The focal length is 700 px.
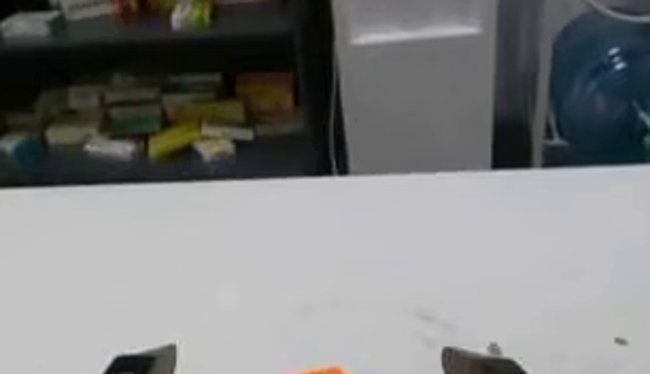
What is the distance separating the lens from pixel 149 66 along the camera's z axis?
175.5 cm

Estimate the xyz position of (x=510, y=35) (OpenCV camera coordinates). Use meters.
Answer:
(0.431, -0.354, 1.659)

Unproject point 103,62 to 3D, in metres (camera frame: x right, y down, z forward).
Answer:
(-0.576, -0.322, 1.769)

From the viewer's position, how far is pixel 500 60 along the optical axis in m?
1.686

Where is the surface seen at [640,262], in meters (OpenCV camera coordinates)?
(0.135, 0.032, 0.307)

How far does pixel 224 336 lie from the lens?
29.5cm

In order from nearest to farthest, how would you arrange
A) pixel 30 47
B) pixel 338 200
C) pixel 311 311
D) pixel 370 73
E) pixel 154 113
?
pixel 311 311
pixel 338 200
pixel 370 73
pixel 30 47
pixel 154 113

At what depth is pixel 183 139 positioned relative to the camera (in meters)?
1.695

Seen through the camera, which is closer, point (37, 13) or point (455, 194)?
point (455, 194)

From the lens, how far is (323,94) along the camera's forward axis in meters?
1.654

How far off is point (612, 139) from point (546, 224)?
115.3 centimetres

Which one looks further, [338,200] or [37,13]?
[37,13]

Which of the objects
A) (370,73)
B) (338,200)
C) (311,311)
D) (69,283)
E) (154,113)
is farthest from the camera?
(154,113)

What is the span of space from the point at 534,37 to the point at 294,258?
1.451 m

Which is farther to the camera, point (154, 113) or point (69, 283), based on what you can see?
point (154, 113)

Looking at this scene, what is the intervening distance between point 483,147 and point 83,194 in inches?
46.22

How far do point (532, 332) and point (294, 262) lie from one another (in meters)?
0.110

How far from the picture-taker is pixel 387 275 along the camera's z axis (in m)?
0.316

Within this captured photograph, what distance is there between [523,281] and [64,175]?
1559 mm

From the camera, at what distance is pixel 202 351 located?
29.0 cm

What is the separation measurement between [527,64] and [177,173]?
2.851 ft

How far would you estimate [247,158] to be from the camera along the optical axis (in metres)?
1.668

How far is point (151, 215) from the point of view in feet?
1.218
